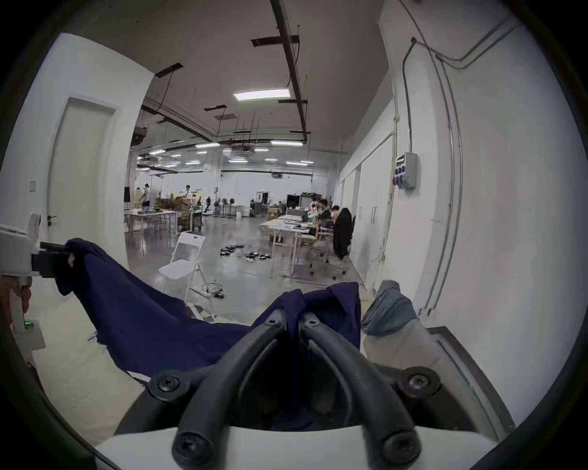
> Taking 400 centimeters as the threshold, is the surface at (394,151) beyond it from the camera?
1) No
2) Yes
1)
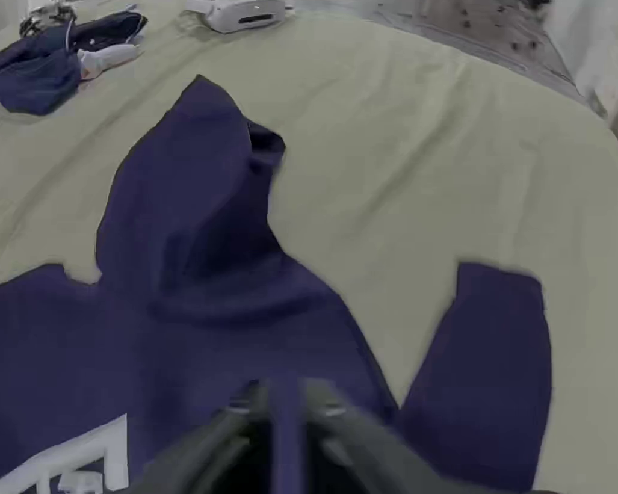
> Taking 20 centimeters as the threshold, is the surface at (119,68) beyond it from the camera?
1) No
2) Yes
2)
